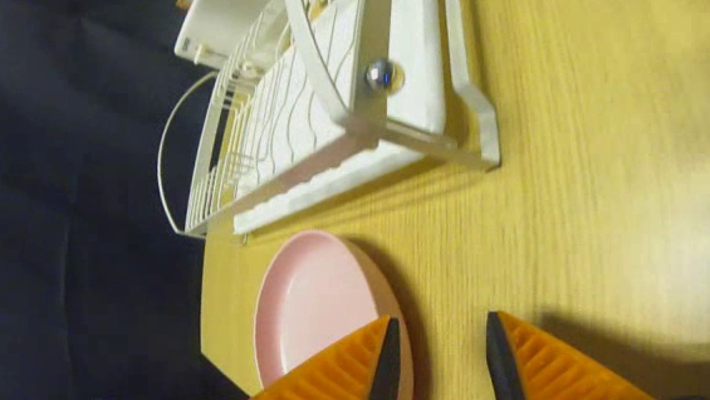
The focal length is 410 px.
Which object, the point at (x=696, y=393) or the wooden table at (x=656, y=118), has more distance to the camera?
The wooden table at (x=656, y=118).

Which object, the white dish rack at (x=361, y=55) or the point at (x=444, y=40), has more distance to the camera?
The point at (x=444, y=40).

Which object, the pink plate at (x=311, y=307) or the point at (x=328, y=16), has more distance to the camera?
The point at (x=328, y=16).

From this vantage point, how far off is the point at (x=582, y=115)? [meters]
0.160 meters.

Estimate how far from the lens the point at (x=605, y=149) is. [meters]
0.149 meters.

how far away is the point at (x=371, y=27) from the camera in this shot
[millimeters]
167 millimeters.

